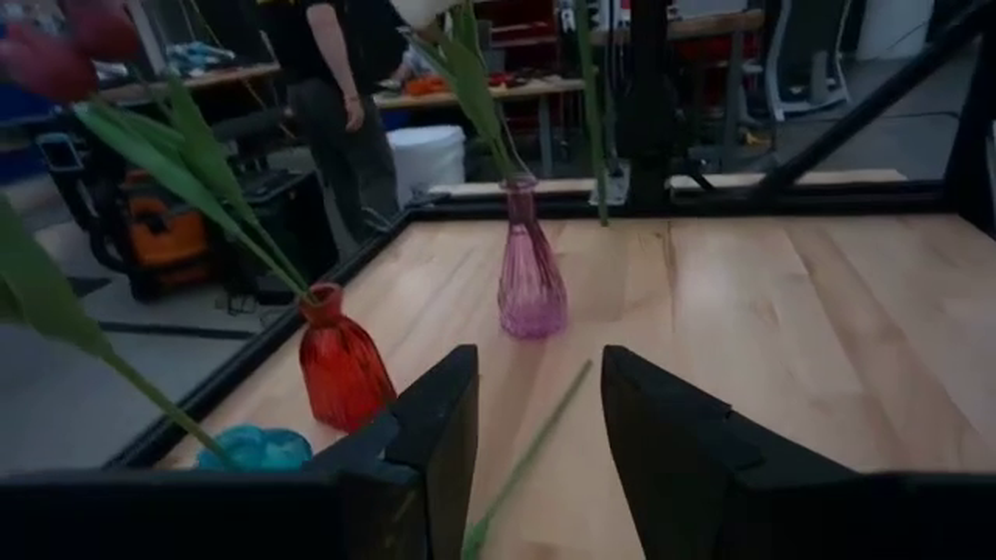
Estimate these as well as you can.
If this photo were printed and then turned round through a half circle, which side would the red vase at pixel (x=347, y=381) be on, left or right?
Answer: right
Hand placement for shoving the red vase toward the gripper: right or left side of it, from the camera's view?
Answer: left
